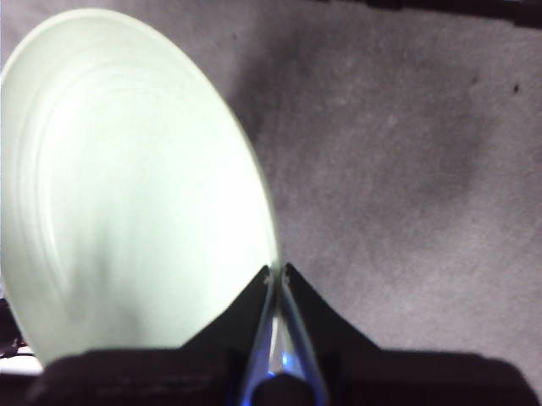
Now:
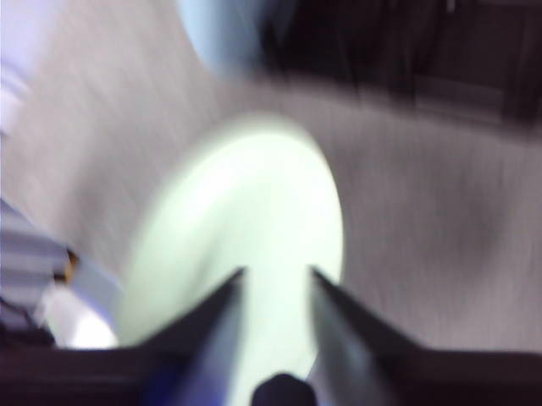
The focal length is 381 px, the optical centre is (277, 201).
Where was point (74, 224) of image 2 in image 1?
hidden
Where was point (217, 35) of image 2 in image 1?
out of view
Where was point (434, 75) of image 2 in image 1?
out of view
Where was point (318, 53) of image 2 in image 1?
out of view
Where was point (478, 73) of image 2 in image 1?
out of view
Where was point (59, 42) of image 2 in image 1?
out of view
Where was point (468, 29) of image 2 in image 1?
out of view
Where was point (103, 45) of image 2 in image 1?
out of view
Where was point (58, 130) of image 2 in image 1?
out of view
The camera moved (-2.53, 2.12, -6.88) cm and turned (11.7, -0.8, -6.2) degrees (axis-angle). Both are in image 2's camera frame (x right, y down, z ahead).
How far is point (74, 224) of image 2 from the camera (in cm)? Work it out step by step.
In image 1: hidden, so can't triangulate
Estimated depth ~ 55.8 cm
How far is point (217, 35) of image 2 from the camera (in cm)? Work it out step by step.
In image 1: out of view, so can't triangulate
Estimated depth ~ 33.0 cm
